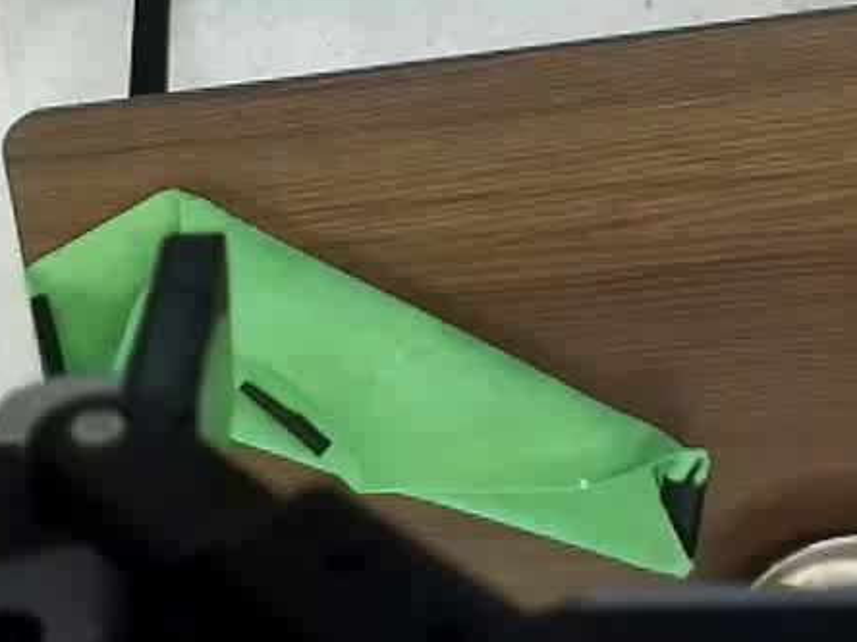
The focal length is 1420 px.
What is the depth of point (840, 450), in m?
0.689
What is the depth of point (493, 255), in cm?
67.4
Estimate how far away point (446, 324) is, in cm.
67.2
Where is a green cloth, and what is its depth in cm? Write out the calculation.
Position in the image: (452, 428)
Edges: (59, 251), (672, 528)
Span in pixels = sqrt((672 - 59)**2 + (528 - 251)**2) = 673 px
Physical span ~ 32.3 cm
Depth = focal length * physical span / span in pixels = 1420 * 32.3 / 673 = 68.2 cm
